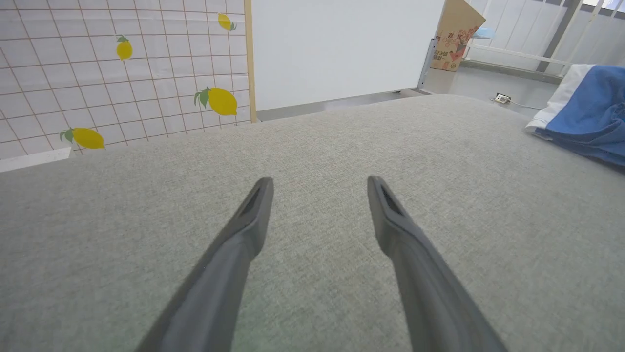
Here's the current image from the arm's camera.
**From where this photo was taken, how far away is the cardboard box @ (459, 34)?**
2199 mm

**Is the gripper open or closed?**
It is open.

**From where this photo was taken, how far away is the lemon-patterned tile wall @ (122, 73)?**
539 mm

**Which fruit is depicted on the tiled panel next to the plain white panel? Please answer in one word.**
Lemon

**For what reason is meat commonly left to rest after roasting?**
Resting allows the meat to retain more of its juices when it is carved.

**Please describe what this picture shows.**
The picture shows two dark gripper fingers over an empty stretch of grey speckled surface, with a tiled panel decorated with lemons, a white panel, a cardboard box and a blue and white item in the background.

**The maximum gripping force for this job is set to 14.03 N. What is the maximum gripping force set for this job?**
14.03 N

